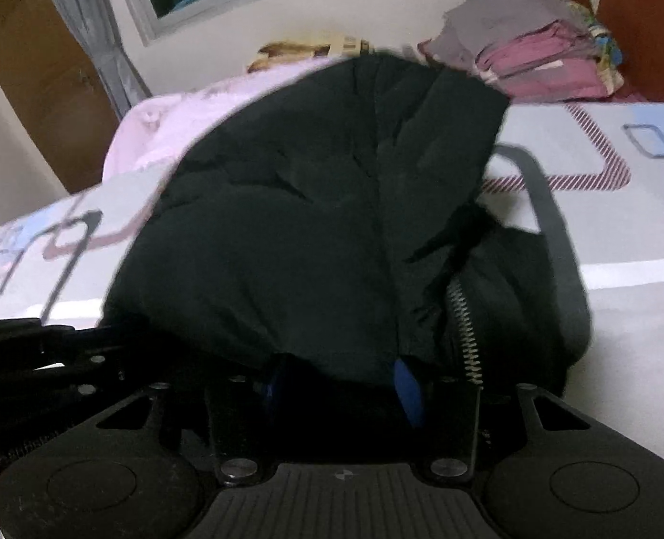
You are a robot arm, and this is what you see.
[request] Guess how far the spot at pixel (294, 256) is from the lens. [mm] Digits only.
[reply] 128
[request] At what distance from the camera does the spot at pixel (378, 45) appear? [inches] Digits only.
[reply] 54.4
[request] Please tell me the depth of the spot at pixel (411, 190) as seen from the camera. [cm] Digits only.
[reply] 13.3
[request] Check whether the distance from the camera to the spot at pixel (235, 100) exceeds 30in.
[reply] no
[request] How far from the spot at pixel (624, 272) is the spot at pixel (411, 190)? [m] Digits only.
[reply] 0.207
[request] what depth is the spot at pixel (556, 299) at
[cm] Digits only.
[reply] 20.1
